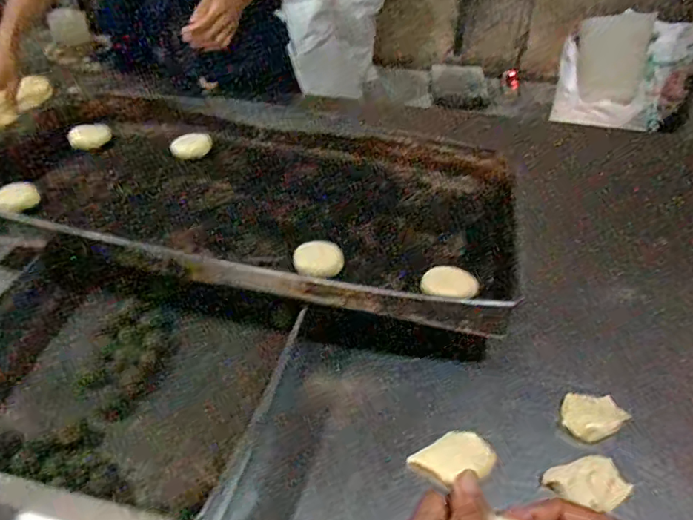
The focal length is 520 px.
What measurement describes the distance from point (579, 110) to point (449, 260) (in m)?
1.748

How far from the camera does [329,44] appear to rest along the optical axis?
92.05 inches

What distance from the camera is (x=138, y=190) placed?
2.694ft

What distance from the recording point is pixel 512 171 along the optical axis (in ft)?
2.643

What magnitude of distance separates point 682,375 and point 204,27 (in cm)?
99.7

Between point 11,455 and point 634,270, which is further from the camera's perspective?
point 634,270

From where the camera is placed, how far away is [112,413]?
59.8 centimetres

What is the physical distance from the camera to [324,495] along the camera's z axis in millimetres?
537

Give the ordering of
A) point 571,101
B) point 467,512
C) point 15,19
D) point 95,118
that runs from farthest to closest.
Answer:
point 571,101 → point 15,19 → point 95,118 → point 467,512

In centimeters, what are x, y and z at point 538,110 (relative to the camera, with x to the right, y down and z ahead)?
(85.1, -66.1, 231.0)

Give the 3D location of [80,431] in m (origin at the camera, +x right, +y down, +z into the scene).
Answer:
(-0.299, 0.193, 0.577)

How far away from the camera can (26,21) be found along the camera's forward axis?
44.58 inches

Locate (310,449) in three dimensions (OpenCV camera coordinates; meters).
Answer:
(-0.039, 0.210, 0.567)

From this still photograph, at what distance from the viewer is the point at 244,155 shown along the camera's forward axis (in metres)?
0.893

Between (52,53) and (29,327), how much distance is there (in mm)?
857

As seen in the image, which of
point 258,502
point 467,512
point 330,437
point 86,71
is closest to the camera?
point 467,512

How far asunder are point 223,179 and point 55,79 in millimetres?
646

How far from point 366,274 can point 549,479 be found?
335 millimetres

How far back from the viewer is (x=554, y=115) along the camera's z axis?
2333 mm

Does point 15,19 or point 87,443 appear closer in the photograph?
point 87,443

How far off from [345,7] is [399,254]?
222.8 centimetres

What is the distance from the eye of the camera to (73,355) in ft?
2.103

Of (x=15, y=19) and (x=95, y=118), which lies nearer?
(x=95, y=118)
